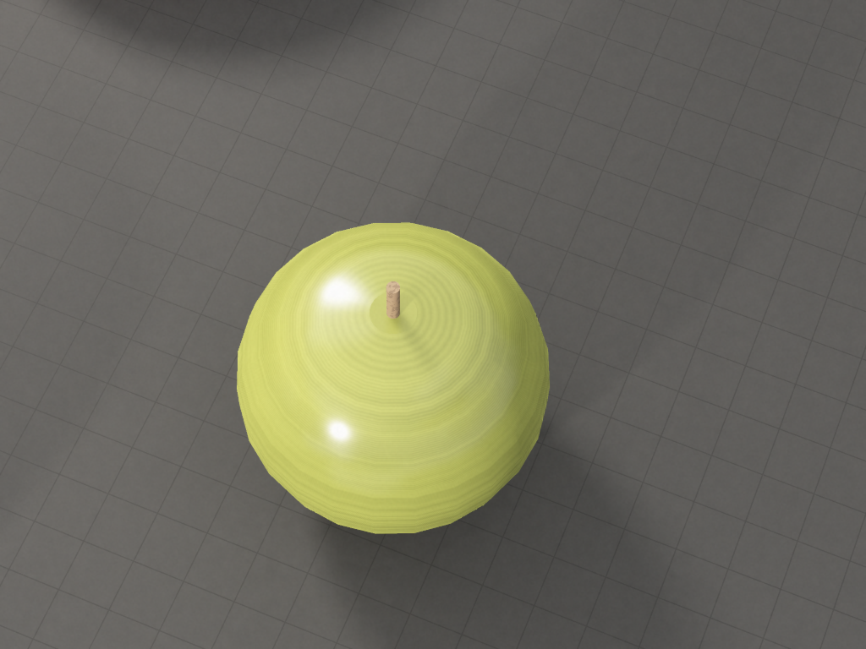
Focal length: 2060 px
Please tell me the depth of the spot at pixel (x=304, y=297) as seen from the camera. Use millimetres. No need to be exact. 386 mm
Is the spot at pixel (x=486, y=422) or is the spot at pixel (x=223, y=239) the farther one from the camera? The spot at pixel (x=223, y=239)
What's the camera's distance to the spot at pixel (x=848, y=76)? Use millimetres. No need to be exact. 472 mm
